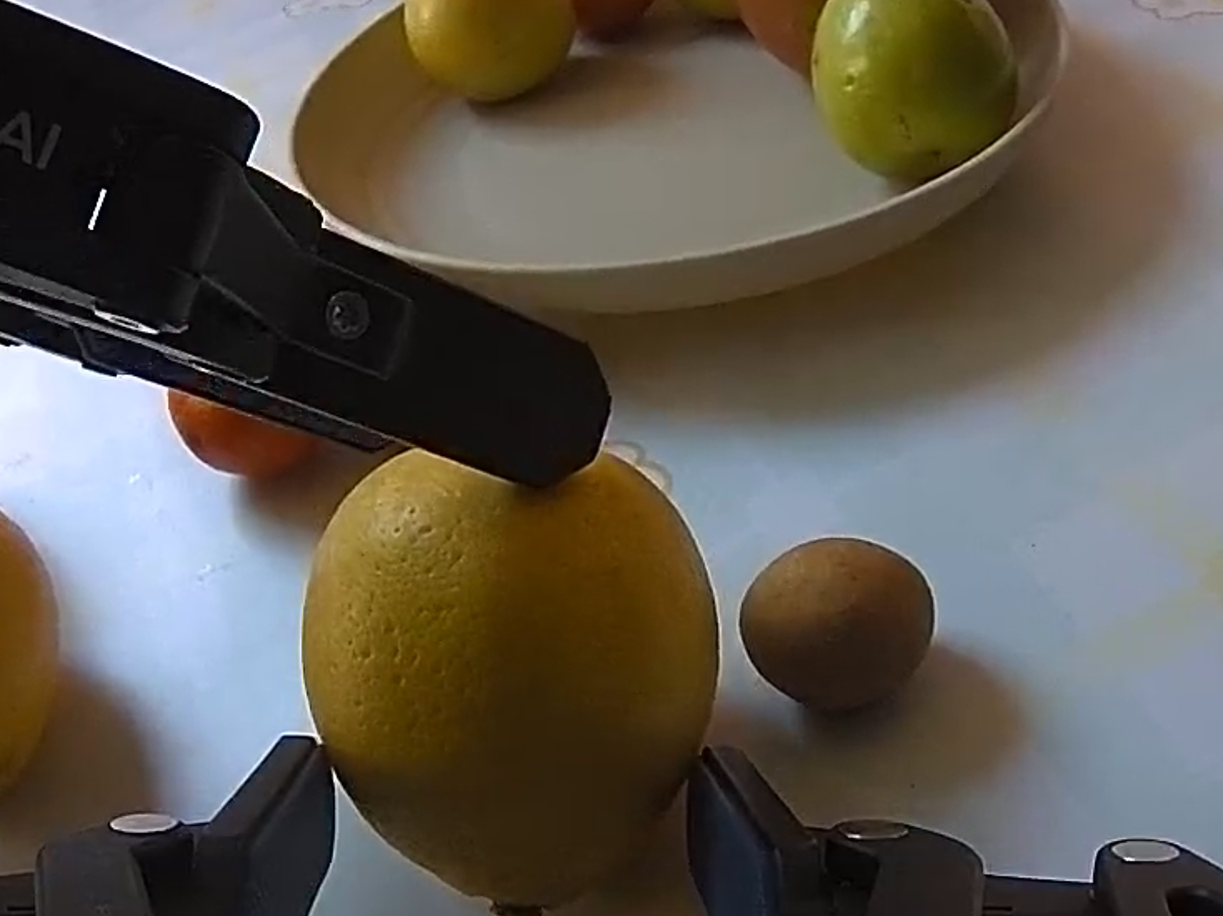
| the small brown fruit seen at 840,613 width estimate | 2.6 centimeters |
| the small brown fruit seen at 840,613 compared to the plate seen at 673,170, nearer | the small brown fruit |
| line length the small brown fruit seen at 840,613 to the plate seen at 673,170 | 15.6 centimeters |
